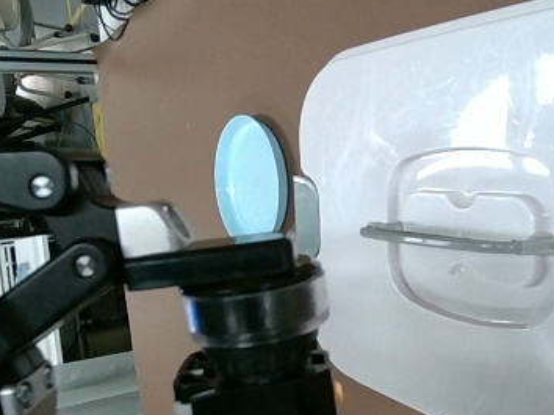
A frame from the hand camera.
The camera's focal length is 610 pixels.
Q1. What depth does the camera see the surface at (399, 387) at? No need to be exact.
A1. around 40 cm

Q2. How distant is the surface at (387, 224) from the surface at (437, 107)? No need to be exact.
A2. around 9 cm

Q3. How far from the camera would you say the surface at (176, 152) is? No need to be exact.
A3. around 110 cm

Q4. Let me know the depth of the surface at (196, 169). No need to be exact.
A4. around 103 cm

Q5. what is distance of the surface at (443, 367) to the camera
No need to be exact.
A5. around 36 cm

Q6. Please determine whether the surface at (387, 224) is closer to the camera than the surface at (490, 392).
A6. no

Q7. how far away is the surface at (437, 107) from the camera in this shot
No need to be exact.
A7. around 34 cm

